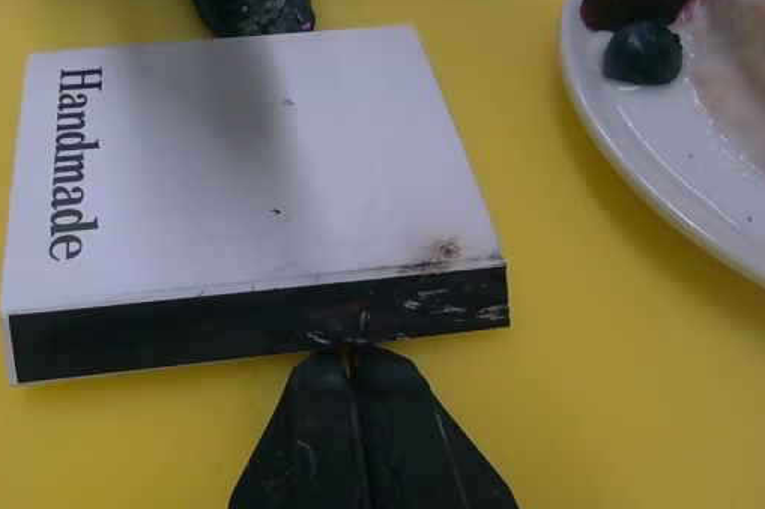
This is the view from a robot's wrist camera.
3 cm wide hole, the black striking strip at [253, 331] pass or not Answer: Yes
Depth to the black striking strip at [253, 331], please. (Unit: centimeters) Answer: 9.8
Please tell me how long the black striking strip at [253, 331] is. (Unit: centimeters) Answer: 8.3
